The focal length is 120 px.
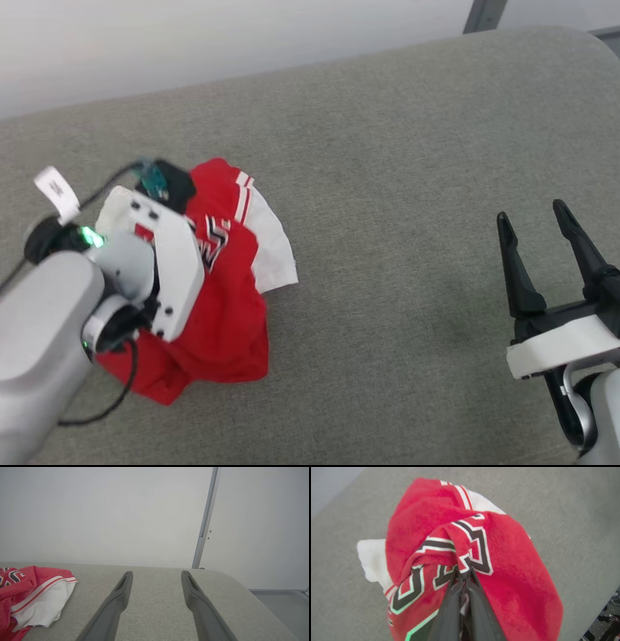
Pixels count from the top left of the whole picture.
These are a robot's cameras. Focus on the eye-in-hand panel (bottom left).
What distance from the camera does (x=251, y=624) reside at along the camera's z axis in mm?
258

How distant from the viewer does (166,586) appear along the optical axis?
35.9cm

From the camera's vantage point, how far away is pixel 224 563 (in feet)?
2.354

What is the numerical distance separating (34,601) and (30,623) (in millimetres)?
41

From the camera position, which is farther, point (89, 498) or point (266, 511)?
point (266, 511)

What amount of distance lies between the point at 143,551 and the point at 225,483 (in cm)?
51.0

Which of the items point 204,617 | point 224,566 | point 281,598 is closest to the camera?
point 204,617

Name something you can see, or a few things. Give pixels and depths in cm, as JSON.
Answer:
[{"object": "pale wall", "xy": [108, 515], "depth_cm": 54.3}, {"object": "thin metal strip", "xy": [205, 523], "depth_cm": 59.6}]

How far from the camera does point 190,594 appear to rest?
0.079 m

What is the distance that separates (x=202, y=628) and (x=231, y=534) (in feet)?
2.392

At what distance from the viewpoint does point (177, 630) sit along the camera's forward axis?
0.761 feet

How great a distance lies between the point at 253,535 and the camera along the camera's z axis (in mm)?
663

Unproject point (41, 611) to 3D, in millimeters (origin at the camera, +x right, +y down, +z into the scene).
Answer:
(-217, 112, 221)

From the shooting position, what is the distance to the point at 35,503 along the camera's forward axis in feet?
1.644

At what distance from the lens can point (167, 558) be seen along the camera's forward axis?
2.118 feet

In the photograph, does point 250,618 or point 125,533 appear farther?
point 125,533

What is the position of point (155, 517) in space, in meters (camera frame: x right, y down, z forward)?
(0.008, -0.169, 0.560)
